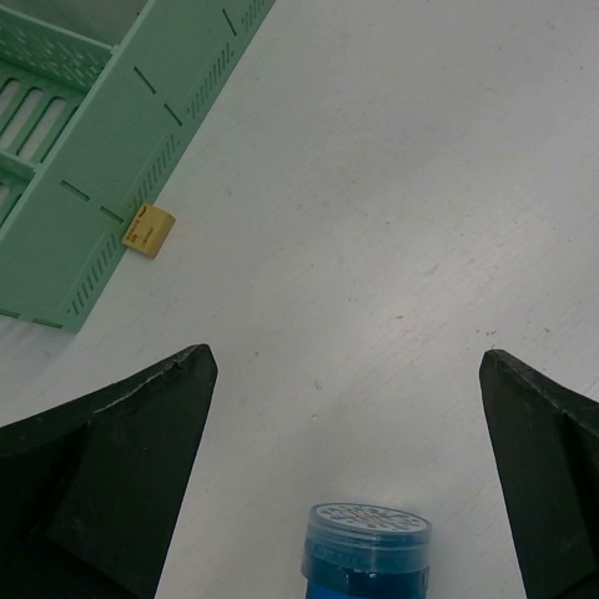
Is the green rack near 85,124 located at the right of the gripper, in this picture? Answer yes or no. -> No.
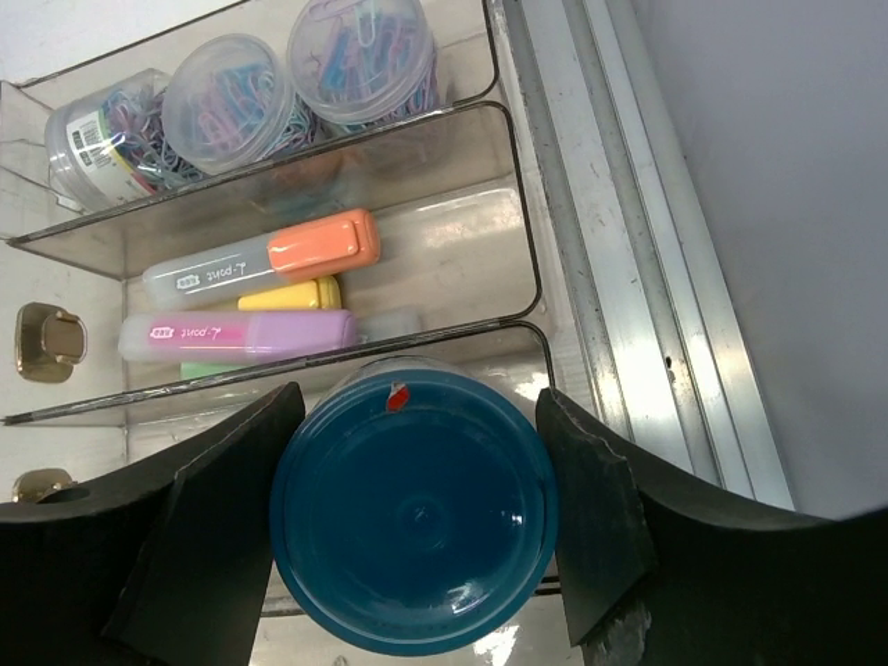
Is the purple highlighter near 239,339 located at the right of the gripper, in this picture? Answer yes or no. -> No.
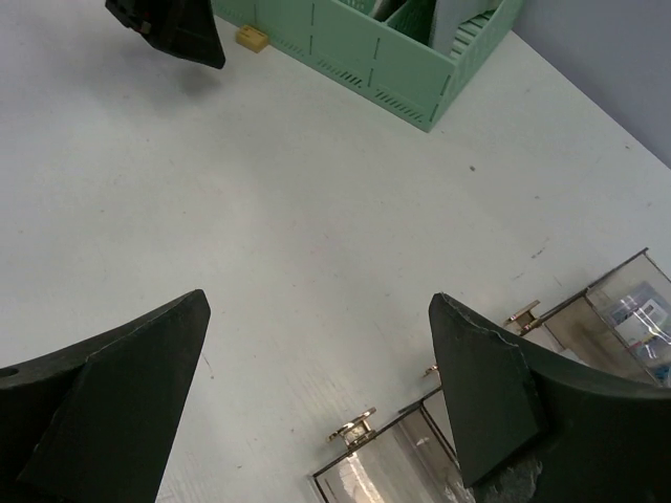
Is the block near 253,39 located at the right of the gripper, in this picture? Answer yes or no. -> No.
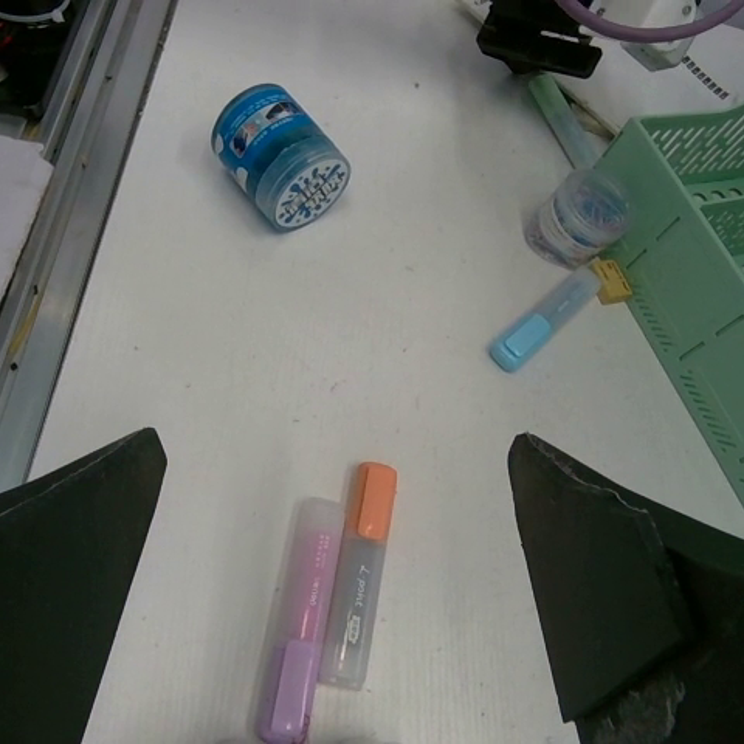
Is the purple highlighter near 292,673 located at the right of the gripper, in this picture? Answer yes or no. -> No.
